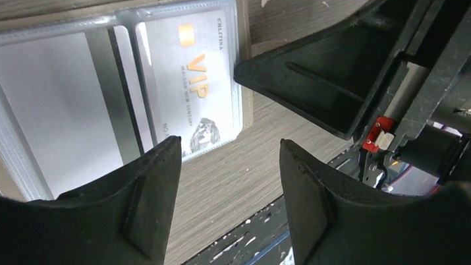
### What is the real-world size of the thin credit card at column 184, row 44 at its longest? Reply in plain English.
Somewhere around 86 mm.

### Can you tell how far the thin credit card at column 184, row 44 is from the camera? Reply in plain English.
Estimated at 158 mm.

